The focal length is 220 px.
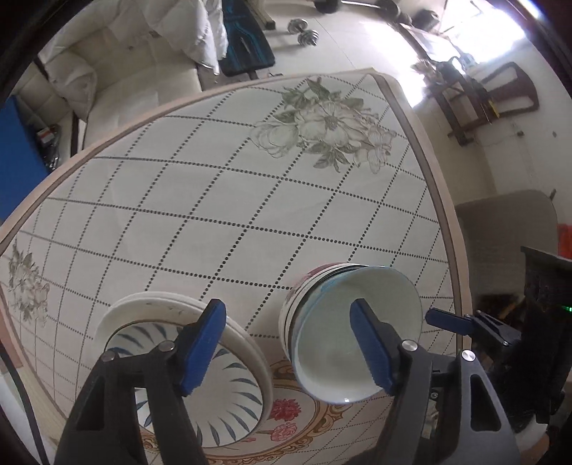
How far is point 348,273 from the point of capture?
14.3 centimetres

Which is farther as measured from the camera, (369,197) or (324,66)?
(324,66)

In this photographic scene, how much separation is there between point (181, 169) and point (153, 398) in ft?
0.701

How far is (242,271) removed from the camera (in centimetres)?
21.9

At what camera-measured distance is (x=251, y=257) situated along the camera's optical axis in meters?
0.221

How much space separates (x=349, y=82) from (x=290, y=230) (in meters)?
0.233

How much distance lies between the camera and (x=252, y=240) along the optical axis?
0.725 ft

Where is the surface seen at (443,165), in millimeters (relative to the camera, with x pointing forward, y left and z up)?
(1194, -1101, 548)

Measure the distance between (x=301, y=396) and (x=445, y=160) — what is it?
66.67 inches

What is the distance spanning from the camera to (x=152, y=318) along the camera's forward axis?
0.158 m

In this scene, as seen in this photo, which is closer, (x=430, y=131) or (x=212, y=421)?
(x=212, y=421)

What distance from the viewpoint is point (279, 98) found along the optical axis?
0.737 ft

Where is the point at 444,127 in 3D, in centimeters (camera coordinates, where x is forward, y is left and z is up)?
(122.7, -124.4, 92.2)

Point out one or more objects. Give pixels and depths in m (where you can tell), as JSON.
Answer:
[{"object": "table", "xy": [250, 200], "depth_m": 0.220}, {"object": "white jacket", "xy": [189, 30]}, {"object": "grey chair", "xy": [507, 243]}]

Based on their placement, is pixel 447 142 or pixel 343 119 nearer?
pixel 343 119

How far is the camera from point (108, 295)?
0.185m

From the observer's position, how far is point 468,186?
4.117ft

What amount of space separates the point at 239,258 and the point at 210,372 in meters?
0.126
